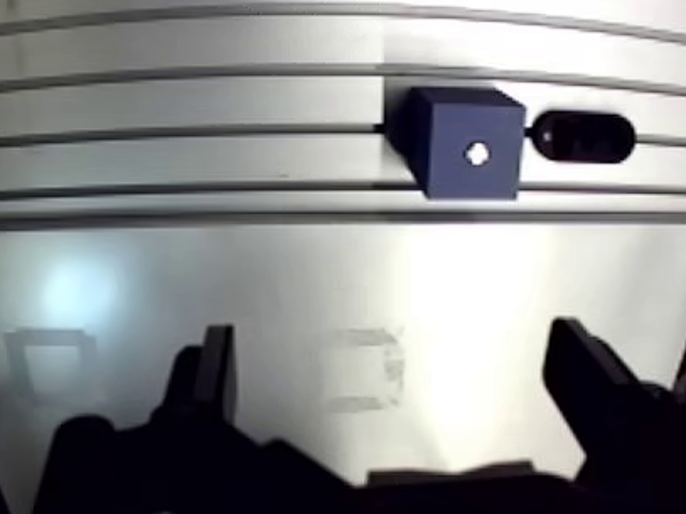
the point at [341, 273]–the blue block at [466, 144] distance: 17.0 centimetres
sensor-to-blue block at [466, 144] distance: 47.4 centimetres
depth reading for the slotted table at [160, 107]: 50.6 centimetres
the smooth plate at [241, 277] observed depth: 56.8 centimetres
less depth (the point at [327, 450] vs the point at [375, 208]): the point at [375, 208]
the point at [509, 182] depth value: 48.9 centimetres
